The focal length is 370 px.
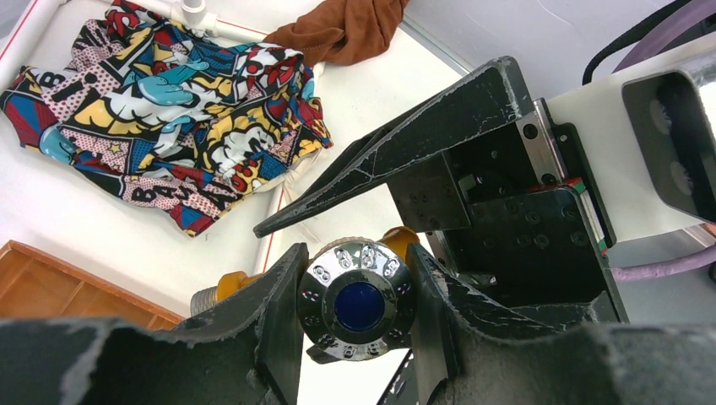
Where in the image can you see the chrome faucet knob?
[359, 299]

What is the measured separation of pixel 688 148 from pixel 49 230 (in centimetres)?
57.3

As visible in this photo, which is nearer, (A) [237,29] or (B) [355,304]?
(B) [355,304]

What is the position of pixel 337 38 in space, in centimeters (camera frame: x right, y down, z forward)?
(-3.9, -25.5, 56.2)

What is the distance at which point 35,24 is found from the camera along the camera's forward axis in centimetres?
48.4

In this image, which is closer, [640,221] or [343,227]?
[640,221]

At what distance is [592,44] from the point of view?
590 millimetres

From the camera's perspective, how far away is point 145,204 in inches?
17.51

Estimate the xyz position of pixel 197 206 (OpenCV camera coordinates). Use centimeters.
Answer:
(-20.6, 0.4, 45.6)

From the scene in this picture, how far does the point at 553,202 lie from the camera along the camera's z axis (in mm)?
137

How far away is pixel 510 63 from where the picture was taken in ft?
0.400

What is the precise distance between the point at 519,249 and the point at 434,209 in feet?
0.148

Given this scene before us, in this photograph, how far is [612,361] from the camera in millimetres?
33

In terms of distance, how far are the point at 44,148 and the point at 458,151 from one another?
1.637ft

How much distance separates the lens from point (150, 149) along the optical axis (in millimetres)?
459

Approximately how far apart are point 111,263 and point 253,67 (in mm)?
304

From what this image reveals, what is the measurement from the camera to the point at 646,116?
0.112 metres

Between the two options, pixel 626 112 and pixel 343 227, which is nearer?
pixel 626 112
